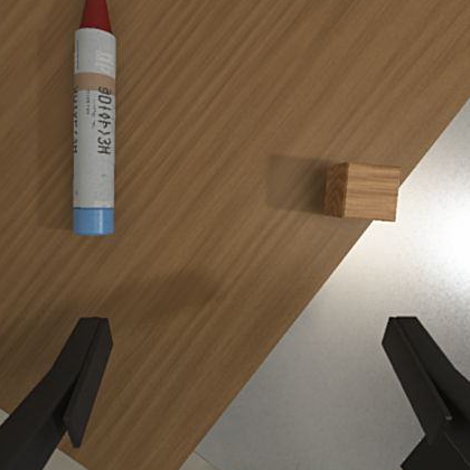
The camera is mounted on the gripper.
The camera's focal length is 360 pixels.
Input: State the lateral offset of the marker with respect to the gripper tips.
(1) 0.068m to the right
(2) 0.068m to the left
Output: 2
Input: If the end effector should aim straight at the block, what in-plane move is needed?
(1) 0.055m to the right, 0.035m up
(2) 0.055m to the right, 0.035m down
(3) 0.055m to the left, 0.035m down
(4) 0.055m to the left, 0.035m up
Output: 1
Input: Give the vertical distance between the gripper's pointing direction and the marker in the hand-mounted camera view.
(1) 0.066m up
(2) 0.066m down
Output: 1
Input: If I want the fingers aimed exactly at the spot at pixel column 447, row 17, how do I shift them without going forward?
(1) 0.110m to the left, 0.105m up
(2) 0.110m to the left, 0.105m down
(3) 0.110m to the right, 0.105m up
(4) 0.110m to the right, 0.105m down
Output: 3
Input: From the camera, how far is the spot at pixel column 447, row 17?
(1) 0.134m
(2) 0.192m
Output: 2
